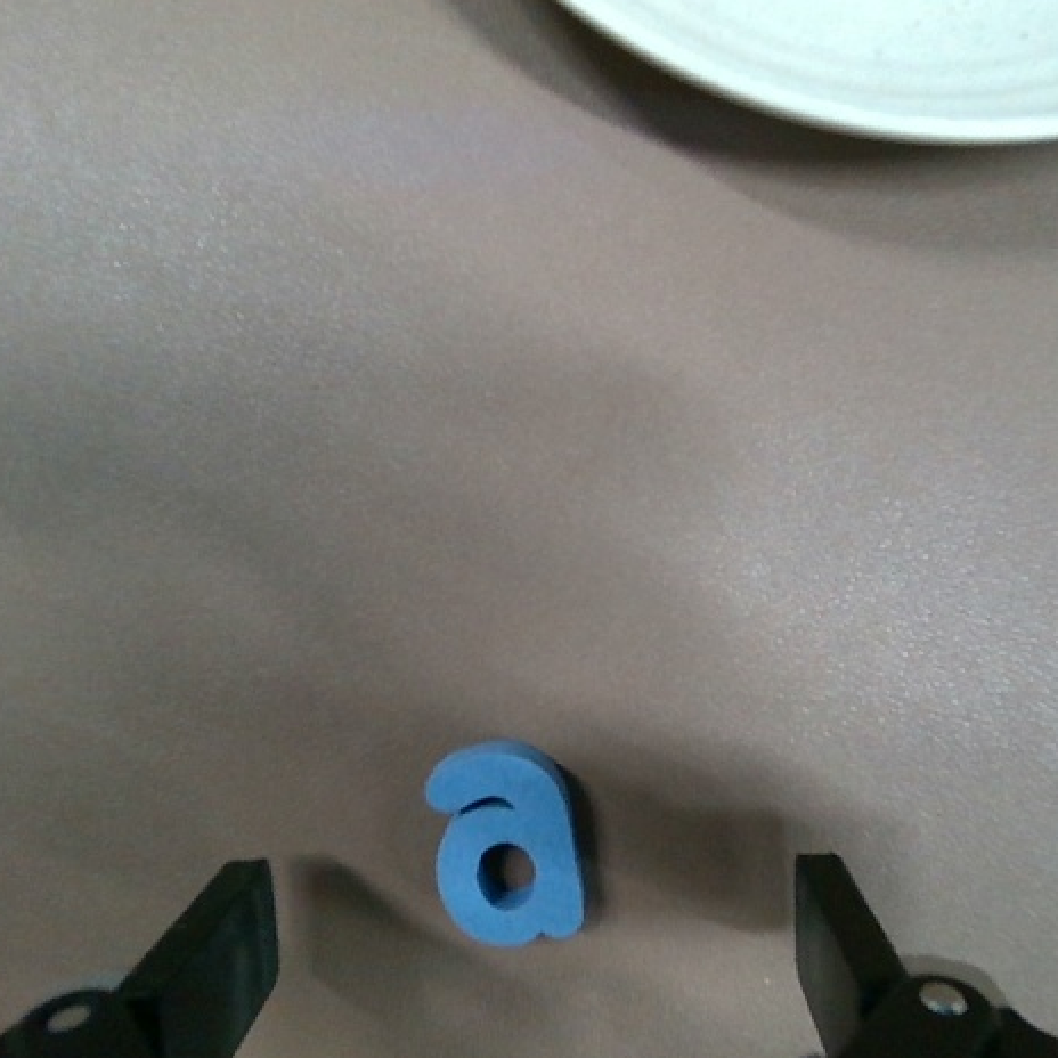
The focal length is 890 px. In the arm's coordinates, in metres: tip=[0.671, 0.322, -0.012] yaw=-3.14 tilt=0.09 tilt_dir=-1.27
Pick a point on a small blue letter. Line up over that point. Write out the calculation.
Small blue letter: pixel (507, 796)
Where the gripper would land: (537, 869)
Gap right in the image ≈ -0.004 m
Gap up in the image ≈ 0.019 m
Image right, in the arm's axes = (cos(yaw), sin(yaw)) = (cos(-3.14), sin(-3.14)) = (-1.000, -0.002)
Image up, in the arm's axes = (-sin(yaw), cos(yaw)) = (0.002, -1.000)
Move = gap right * image right + gap up * image up = -0.004 * (-1.000, -0.002) + 0.019 * (0.002, -1.000) = (0.004, -0.019) m
Goal = tip + move = (0.671, 0.322) + (0.004, -0.019) = (0.675, 0.303) m
Length of the move = sqrt(0.004^2 + (-0.019)^2) = 0.019 m
Lined up before moving (within 0.02 m)? 0.019 < 0.02, so yes
